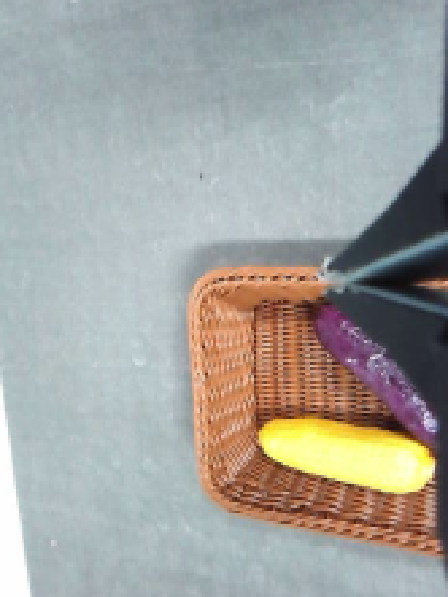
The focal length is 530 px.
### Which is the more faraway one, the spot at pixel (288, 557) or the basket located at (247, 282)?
the spot at pixel (288, 557)

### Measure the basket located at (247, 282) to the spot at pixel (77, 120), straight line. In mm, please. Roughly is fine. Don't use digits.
two hundred sixty-two millimetres

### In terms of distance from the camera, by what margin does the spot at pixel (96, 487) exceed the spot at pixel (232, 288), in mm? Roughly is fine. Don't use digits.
one hundred fifty-eight millimetres

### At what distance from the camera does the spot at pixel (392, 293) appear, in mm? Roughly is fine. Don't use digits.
one hundred one millimetres

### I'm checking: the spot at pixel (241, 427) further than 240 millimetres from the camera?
yes

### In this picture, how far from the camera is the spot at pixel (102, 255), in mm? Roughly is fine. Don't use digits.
five hundred twenty-nine millimetres

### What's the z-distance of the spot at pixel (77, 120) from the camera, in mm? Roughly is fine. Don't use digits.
five hundred twenty-three millimetres

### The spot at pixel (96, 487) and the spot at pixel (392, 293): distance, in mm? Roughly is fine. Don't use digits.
five hundred thirty-one millimetres

